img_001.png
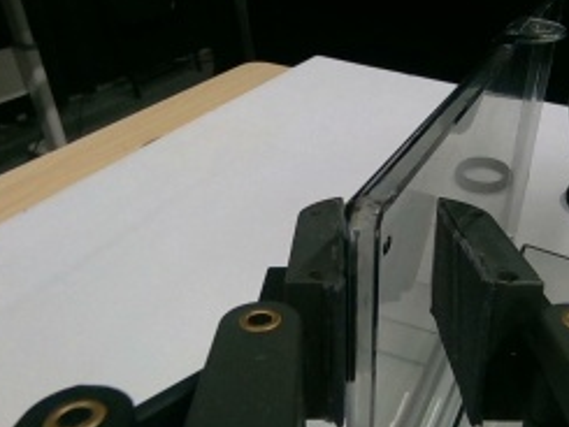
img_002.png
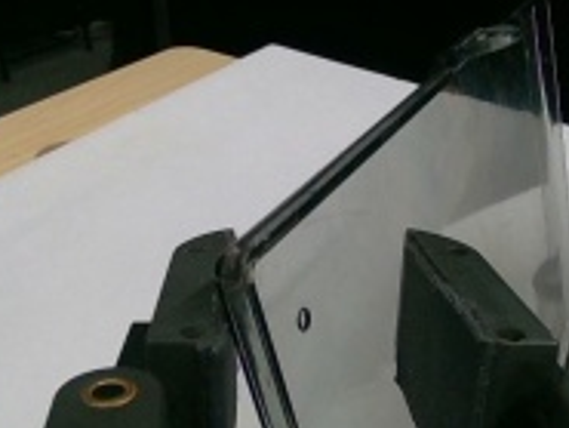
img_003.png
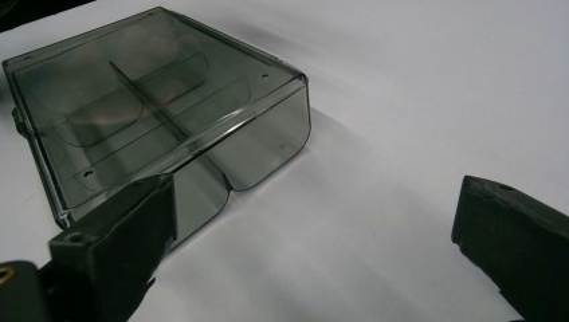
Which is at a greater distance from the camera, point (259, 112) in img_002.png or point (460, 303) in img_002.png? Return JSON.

{"answer": "point (259, 112) in img_002.png"}

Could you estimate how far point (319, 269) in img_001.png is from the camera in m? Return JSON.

{"answer_m": 0.080}

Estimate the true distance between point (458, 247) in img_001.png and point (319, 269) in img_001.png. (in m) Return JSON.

{"answer_m": 0.026}

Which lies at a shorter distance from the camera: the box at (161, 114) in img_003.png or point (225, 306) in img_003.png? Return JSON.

{"answer": "point (225, 306) in img_003.png"}

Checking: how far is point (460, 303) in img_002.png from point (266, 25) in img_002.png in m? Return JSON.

{"answer_m": 1.189}

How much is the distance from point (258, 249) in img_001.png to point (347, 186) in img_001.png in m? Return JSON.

{"answer_m": 0.096}

